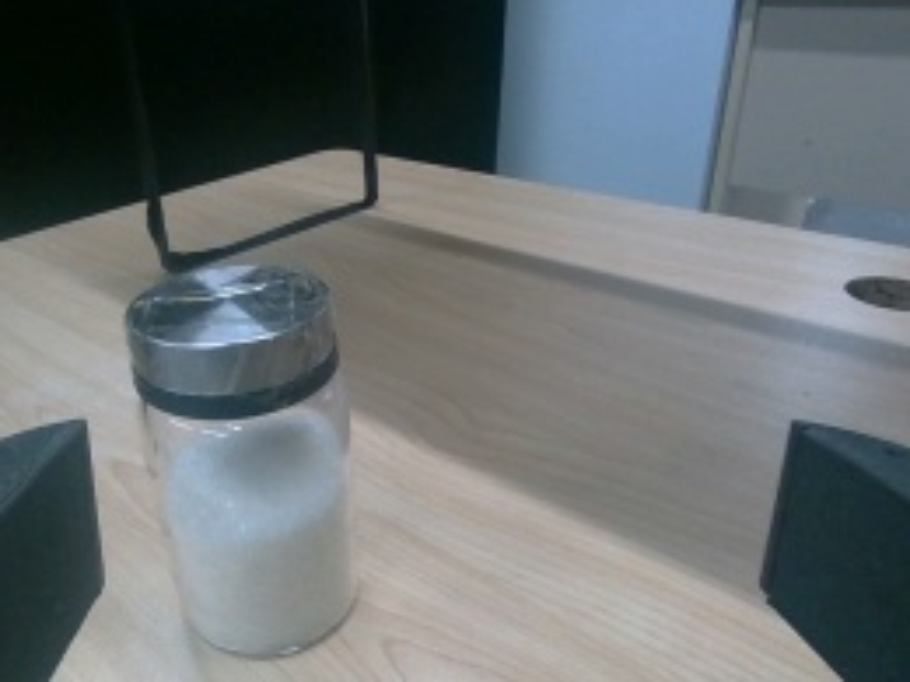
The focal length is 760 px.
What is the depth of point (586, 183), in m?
1.844
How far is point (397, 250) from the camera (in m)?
0.599
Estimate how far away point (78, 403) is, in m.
0.411
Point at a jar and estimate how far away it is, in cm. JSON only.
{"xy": [232, 341], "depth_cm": 20.0}
